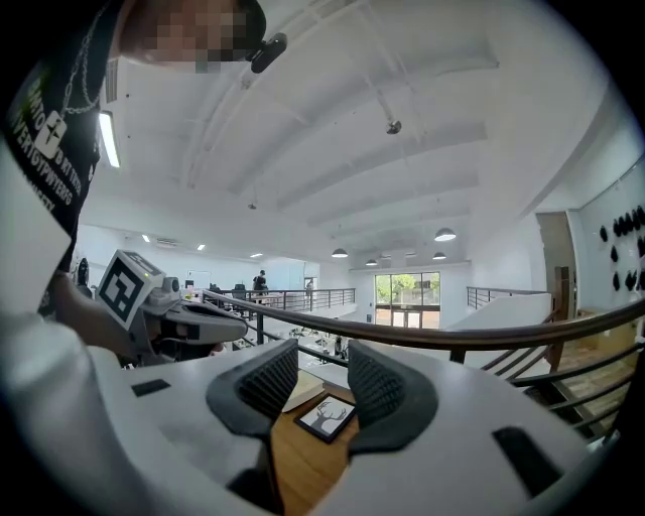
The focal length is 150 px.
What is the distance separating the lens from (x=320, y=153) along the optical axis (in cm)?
264.5

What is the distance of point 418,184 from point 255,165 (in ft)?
12.957

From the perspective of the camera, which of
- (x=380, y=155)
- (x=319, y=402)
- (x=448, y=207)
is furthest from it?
(x=448, y=207)

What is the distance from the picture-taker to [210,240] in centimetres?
452.5

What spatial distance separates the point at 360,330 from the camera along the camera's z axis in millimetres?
680

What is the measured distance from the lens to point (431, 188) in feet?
10.744

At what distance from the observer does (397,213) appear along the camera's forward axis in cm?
466.3

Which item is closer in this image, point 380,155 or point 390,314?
point 380,155

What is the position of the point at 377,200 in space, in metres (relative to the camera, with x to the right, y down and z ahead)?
(1.657, -1.883, 4.190)

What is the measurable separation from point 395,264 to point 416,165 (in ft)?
13.333

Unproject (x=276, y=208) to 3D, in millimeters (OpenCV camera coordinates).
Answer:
(-1453, -1792, 4672)

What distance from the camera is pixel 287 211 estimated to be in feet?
15.866

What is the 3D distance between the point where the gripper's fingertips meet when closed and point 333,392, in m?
0.670

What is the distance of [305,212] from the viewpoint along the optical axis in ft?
16.478

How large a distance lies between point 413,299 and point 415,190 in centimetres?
436.3

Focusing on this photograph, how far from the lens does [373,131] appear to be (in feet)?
6.793

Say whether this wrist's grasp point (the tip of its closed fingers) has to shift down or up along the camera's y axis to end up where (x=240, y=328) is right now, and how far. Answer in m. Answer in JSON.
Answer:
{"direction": "down", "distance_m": 0.042}

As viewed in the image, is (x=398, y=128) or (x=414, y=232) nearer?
(x=398, y=128)

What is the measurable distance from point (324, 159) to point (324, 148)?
1.043ft

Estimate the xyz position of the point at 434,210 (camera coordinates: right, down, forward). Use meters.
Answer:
(3.676, -1.733, 4.147)

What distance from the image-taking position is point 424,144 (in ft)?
7.006

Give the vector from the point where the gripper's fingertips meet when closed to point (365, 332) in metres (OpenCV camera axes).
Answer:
(0.210, 0.266, 0.554)

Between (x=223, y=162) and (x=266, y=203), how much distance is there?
198.2 cm

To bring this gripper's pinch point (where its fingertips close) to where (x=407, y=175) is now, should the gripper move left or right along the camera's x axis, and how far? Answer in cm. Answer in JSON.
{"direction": "right", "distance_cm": 205.1}

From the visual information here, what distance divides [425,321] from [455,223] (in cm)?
412.7

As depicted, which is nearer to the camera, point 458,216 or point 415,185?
point 415,185

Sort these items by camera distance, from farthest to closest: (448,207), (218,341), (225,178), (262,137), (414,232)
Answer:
(414,232) → (448,207) → (225,178) → (262,137) → (218,341)
